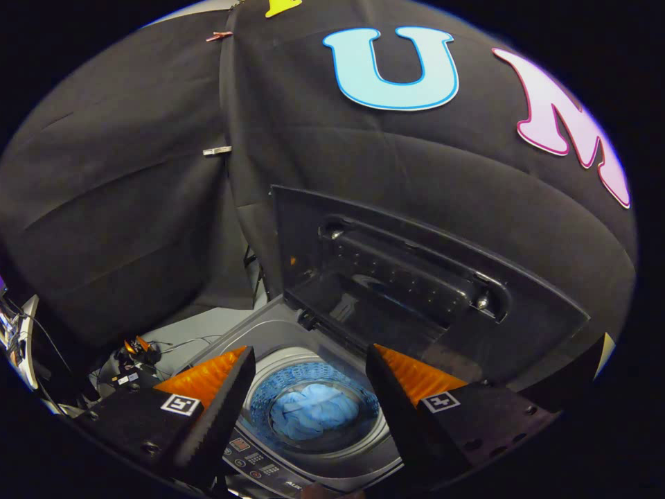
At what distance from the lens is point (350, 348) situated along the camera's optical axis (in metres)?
0.30

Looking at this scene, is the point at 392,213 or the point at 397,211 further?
the point at 397,211

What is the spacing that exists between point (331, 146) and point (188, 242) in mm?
671

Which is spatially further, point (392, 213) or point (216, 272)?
point (216, 272)

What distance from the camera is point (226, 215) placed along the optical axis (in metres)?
0.84

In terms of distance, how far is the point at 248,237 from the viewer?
931 millimetres

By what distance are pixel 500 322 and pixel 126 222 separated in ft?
3.08

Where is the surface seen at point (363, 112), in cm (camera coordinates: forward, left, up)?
(42.8, -7.9, 36.0)

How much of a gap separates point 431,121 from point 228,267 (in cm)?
99.5

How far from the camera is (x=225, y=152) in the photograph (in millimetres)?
700

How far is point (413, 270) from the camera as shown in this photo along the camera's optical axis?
169 mm

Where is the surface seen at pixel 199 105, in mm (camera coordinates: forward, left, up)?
(533, 447, 595)

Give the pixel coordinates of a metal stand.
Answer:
(18, 333)

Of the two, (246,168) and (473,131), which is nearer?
(473,131)

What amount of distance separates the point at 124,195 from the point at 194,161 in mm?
290

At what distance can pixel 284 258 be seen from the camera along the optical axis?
0.31 m

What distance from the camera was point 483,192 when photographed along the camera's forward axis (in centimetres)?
36.8

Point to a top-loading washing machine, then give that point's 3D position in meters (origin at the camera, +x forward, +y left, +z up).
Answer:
(278, 326), at (0.355, 0.090, -0.150)

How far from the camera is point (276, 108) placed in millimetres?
552
